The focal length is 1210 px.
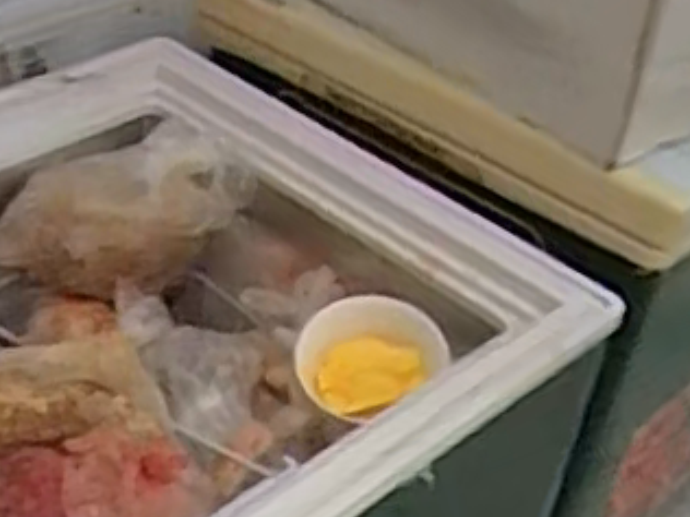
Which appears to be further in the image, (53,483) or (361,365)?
(361,365)

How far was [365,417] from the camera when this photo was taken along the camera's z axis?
1.045 metres

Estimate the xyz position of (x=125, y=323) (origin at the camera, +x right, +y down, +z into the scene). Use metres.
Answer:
(-0.216, 0.064, 1.176)

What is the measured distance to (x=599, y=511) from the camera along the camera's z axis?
139.1cm

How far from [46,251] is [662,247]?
59.4 centimetres

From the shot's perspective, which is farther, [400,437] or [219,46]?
[219,46]

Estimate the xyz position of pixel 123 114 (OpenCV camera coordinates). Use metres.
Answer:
(-0.241, -0.157, 1.301)

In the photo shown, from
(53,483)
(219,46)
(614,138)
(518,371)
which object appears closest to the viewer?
(53,483)

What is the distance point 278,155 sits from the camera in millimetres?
1235

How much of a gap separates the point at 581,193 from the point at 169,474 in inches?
19.56

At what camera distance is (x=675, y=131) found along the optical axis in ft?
3.784

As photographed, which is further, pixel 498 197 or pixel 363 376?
pixel 498 197

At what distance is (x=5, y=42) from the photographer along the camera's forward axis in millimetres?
1231

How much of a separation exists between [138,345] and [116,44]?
35.6cm

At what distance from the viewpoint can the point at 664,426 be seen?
1.440 m

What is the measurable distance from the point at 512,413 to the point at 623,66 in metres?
0.322

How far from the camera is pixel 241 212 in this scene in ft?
4.150

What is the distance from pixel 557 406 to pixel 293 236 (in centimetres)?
37.0

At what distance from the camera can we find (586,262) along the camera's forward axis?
1.228m

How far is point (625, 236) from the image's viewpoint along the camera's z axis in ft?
3.858

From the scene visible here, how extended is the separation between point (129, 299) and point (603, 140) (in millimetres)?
476

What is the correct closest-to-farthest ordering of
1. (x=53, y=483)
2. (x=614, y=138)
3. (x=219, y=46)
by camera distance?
(x=53, y=483) → (x=614, y=138) → (x=219, y=46)

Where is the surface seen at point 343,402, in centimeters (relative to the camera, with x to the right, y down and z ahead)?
(-0.2, 13.1, 110.5)
